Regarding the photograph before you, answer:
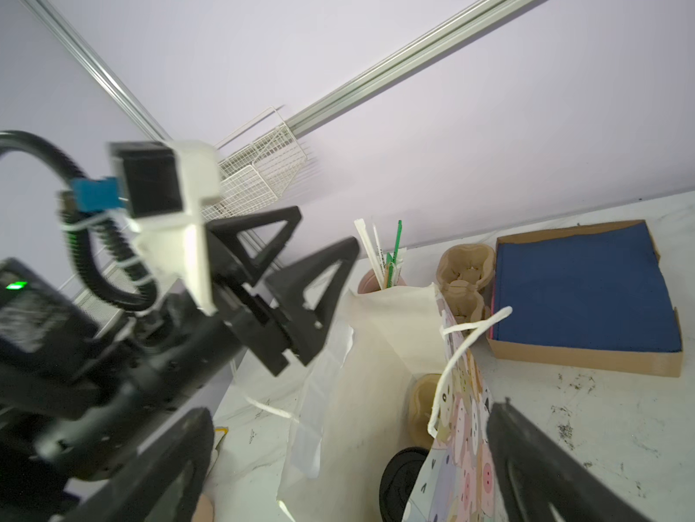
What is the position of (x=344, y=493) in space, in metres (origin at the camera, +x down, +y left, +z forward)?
(0.235, 0.003, 0.323)

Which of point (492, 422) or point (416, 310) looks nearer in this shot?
point (492, 422)

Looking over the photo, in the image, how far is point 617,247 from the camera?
0.447 m

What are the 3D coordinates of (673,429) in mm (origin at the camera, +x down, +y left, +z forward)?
(177, -366, 335)

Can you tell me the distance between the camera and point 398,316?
35.6cm

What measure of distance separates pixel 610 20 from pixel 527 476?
1.863 ft

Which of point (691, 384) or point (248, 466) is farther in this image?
point (248, 466)

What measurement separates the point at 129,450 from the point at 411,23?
0.582 m

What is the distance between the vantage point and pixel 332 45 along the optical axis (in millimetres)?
509

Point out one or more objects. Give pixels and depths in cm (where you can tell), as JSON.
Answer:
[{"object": "dark round disc", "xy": [401, 474], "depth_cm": 33.6}, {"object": "white cord handle", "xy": [477, 326]}]

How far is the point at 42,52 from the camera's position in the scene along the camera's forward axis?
62.0 cm

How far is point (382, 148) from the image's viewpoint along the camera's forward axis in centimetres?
62.1

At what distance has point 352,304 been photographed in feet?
1.186

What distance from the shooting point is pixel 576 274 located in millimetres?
459

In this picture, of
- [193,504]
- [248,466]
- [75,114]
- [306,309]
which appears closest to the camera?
[193,504]

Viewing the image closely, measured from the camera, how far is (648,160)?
19.47 inches

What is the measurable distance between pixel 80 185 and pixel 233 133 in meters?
0.642

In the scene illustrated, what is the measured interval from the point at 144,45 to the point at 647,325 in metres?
0.991
